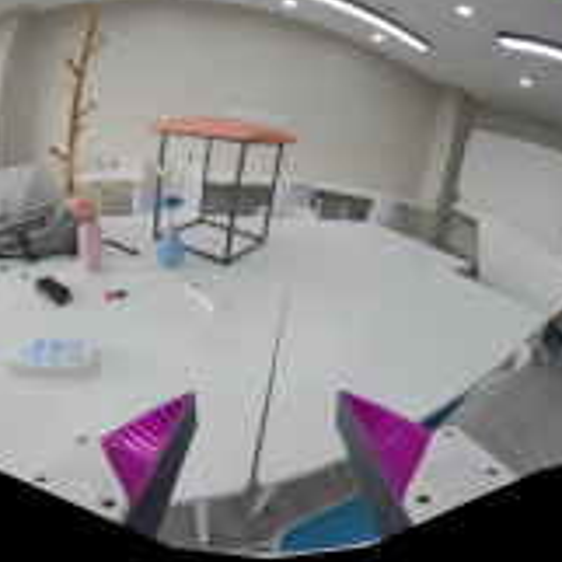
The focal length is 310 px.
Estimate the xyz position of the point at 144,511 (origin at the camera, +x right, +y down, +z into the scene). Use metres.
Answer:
(-0.042, 0.073, 0.067)

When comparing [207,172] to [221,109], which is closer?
[207,172]

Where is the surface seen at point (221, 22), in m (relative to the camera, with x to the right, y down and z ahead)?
(-0.561, -2.595, 2.166)

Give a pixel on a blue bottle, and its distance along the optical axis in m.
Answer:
(169, 242), 0.909 m

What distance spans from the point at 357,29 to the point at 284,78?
1086 millimetres

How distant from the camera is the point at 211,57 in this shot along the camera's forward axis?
234.7 centimetres

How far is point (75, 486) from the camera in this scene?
2.32 inches

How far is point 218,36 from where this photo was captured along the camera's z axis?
2.244 m

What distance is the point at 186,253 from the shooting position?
1.070m

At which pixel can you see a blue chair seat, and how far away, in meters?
(315, 528), 0.476 meters

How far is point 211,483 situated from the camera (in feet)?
1.192

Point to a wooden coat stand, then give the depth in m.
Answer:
(75, 102), 1.023 m

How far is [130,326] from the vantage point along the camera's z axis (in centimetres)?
64.4

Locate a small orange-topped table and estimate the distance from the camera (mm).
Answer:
(221, 130), 808 mm

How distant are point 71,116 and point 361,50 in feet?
10.903

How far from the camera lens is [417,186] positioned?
4137 millimetres

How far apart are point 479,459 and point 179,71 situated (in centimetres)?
323.3

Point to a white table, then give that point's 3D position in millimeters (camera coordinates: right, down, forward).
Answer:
[298,329], at (45, 123, 768)

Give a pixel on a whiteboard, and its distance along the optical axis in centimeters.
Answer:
(514, 190), 293.8 centimeters

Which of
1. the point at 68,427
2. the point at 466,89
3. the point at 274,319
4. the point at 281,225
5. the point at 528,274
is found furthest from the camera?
the point at 466,89

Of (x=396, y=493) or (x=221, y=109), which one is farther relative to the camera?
(x=221, y=109)

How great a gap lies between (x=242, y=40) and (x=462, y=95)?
3209mm

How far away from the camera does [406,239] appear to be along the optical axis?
1902 millimetres
